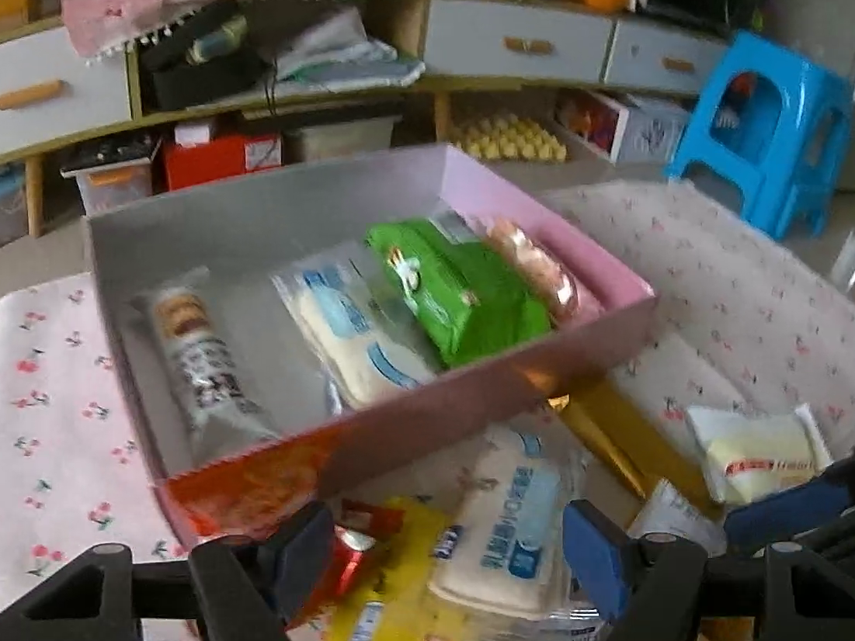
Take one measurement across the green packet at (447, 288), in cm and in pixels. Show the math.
Actual size ≈ 5.0 cm
Edges: (413, 310), (499, 255)
Size in pixels = √((499 - 413)² + (310 - 255)²) = 102 px
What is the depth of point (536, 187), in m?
1.189
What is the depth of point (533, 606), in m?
0.150
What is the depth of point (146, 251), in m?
0.292
